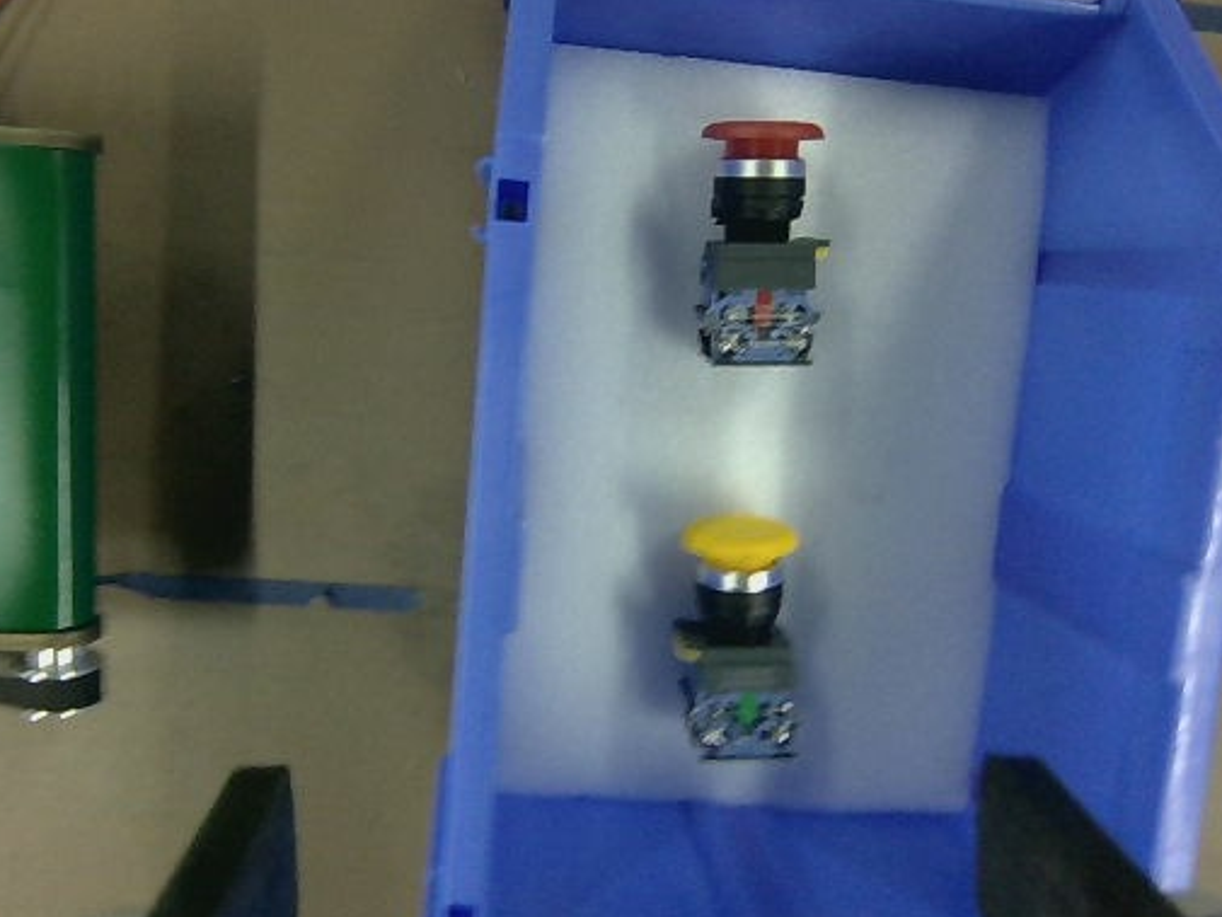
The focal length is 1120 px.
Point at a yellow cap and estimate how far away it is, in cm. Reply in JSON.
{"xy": [727, 540], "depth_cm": 36.7}
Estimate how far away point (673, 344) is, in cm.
38.6
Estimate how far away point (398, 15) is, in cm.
40.0
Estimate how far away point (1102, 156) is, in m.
0.349
